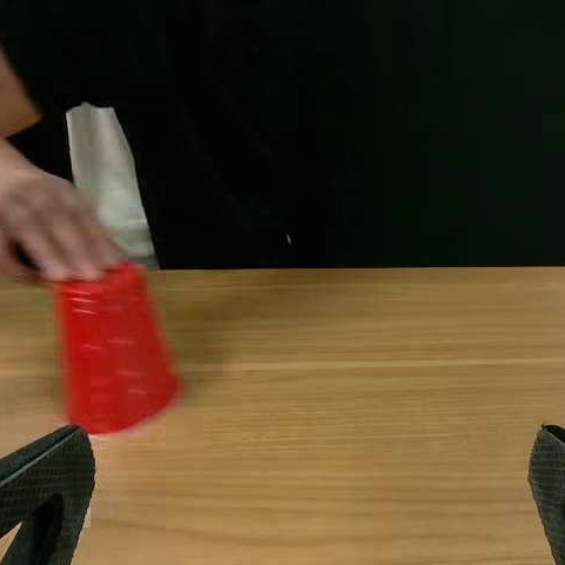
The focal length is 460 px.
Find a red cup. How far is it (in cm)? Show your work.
Location: (121, 379)
Edges: (89, 283), (131, 427)
Apparent size = sqrt((131 - 89)^2 + (427 - 283)^2) = 150 px
True size ≈ 11.7 cm
Distance = focal length * true size / apparent size = 460 * 11.7 / 150 = 35.9 cm
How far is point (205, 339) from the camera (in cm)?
47.6
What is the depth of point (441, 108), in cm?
74.4
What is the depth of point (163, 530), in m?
0.275
